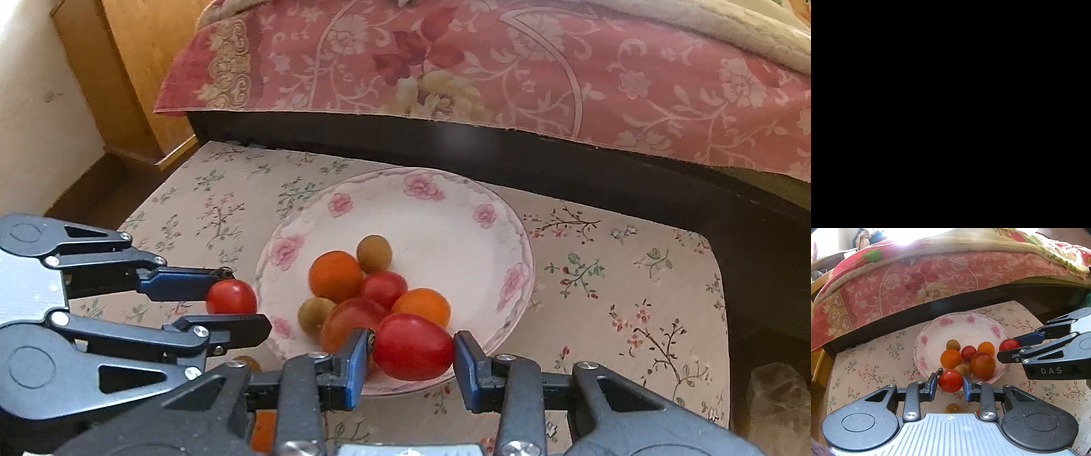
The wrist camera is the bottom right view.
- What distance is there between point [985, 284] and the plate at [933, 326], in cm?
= 17.6
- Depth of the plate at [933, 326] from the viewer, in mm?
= 278
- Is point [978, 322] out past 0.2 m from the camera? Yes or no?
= yes
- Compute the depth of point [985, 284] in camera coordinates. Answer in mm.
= 307
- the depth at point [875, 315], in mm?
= 271
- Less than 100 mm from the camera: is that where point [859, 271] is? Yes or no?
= no
